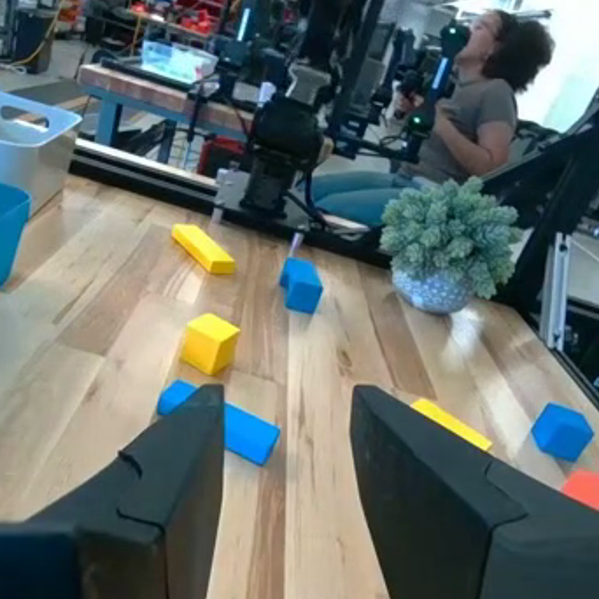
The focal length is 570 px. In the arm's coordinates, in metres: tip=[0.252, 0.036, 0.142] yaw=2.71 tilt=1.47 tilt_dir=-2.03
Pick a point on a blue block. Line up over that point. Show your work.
Blue block: at (563, 431)
Spot straight below the gripper: below the image
Gap right in the image ≈ 0.283 m
Gap up in the image ≈ 0.268 m
Image right, in the arm's axes = (cos(yaw), sin(yaw)) = (cos(2.71), sin(2.71)) = (-0.908, 0.418)
Image up, in the arm's axes = (-sin(yaw), cos(yaw)) = (-0.418, -0.908)
Move = gap right × image right + gap up × image up = 0.283 × (-0.908, 0.418) + 0.268 × (-0.418, -0.908) = (-0.369, -0.125) m
New position = tip + move = (0.252, 0.036) + (-0.369, -0.125) = (-0.117, -0.089) m
Distance to move = √((-0.369)² + (-0.125)²) = 0.390 m
Lined up before the move (within 0.02 m)? 0.390 ≥ 0.02, so no
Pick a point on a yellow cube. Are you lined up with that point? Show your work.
Yellow cube: at (212, 335)
Spot straight below the gripper: below the image
Gap right in the image ≈ -0.001 m
Gap up in the image ≈ 0.272 m
Image right, in the arm's axes = (cos(yaw), sin(yaw)) = (cos(2.71), sin(2.71)) = (-0.908, 0.418)
Image up, in the arm's axes = (-sin(yaw), cos(yaw)) = (-0.418, -0.908)
Move = gap right × image right + gap up × image up = -0.001 × (-0.908, 0.418) + 0.272 × (-0.418, -0.908) = (-0.113, -0.247) m
New position = tip + move = (0.252, 0.036) + (-0.113, -0.247) = (0.139, -0.211) m
Distance to move = √((-0.113)² + (-0.247)²) = 0.272 m
Lined up (within 0.02 m)? 0.272 ≥ 0.02, so no
